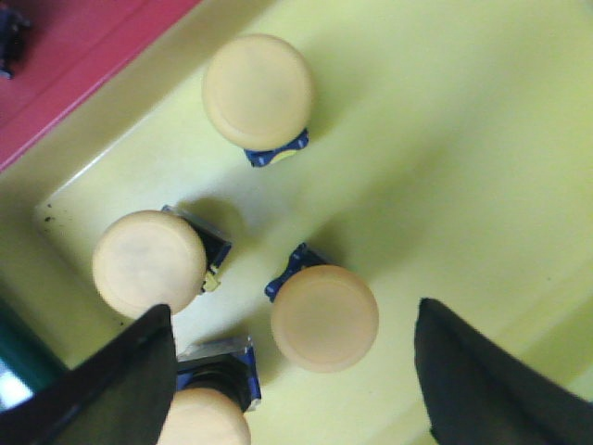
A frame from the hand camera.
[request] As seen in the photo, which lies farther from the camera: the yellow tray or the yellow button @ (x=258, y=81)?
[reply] The yellow tray.
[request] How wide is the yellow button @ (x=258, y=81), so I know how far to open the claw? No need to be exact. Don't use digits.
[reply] Four centimetres.
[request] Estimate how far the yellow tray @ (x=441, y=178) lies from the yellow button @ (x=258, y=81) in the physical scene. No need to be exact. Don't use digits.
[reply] Twelve centimetres.
